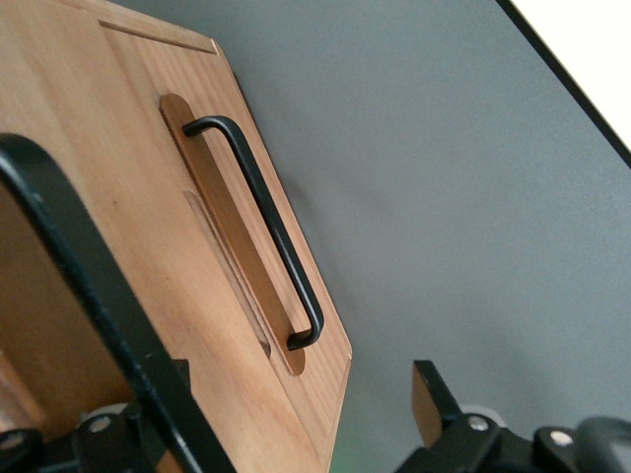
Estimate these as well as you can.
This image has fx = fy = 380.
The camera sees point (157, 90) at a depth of 9 inches.
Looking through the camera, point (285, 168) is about 15 inches away.
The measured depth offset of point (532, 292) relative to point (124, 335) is 10 inches.
